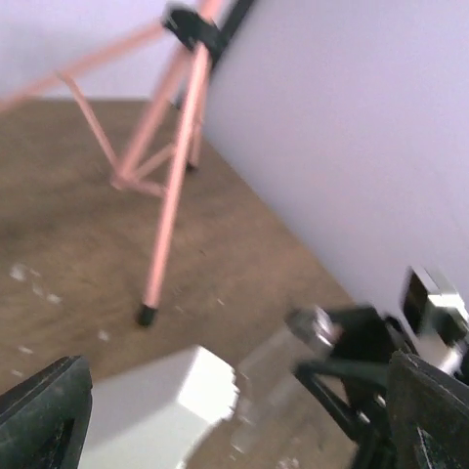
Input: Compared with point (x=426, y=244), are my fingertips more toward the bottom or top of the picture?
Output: bottom
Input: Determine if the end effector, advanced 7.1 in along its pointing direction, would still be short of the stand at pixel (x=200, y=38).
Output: yep
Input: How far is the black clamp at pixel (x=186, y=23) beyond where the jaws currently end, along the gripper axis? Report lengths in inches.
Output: roughly 14.3 in
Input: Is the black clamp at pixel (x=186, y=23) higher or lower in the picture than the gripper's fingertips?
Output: higher
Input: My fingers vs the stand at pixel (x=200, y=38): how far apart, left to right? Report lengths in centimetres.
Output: left by 3.7 cm
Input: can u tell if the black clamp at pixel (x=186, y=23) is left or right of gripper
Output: left
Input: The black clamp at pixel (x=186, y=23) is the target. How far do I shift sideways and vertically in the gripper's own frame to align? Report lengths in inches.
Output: left by 2.0 in, up by 4.2 in
